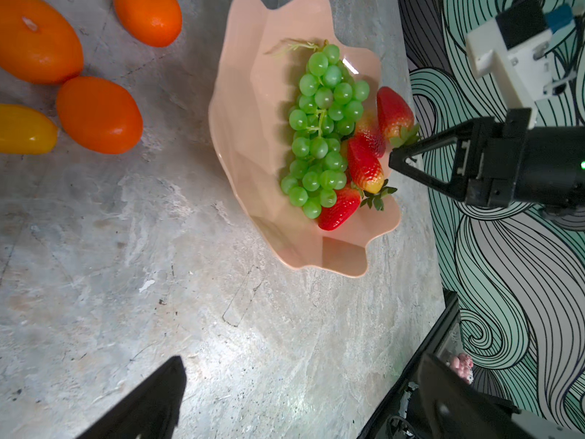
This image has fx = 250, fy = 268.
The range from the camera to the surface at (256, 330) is 9.5 inches.
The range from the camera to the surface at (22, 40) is 5.4 inches.
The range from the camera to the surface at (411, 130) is 9.5 inches.
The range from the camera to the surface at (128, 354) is 7.0 inches.
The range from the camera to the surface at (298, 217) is 10.2 inches.
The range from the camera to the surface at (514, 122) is 6.5 inches.
